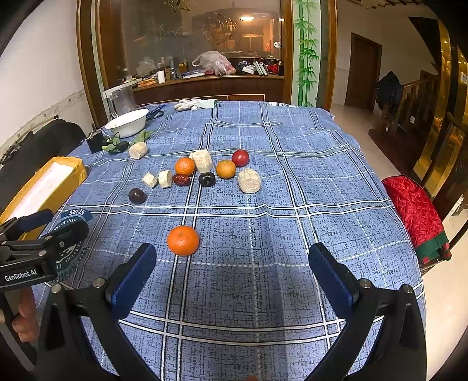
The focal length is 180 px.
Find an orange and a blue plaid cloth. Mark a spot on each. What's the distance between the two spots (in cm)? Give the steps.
Orange: at (182, 238), depth ~ 17.1 cm
Blue plaid cloth: at (242, 307), depth ~ 13.9 cm
Difference across the image ~ 8.2 cm
Depth difference = 17.1 - 13.9 = 3.2 cm
Distance = sqrt(difference across the image**2 + depth difference**2) = sqrt(8.2**2 + 3.2**2) = 8.8 cm
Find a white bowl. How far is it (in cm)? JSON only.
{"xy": [129, 123], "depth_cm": 39.9}
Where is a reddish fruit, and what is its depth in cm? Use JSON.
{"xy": [239, 159], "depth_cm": 28.7}
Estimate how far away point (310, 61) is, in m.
0.745
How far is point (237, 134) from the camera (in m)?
0.395
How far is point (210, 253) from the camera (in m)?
0.184
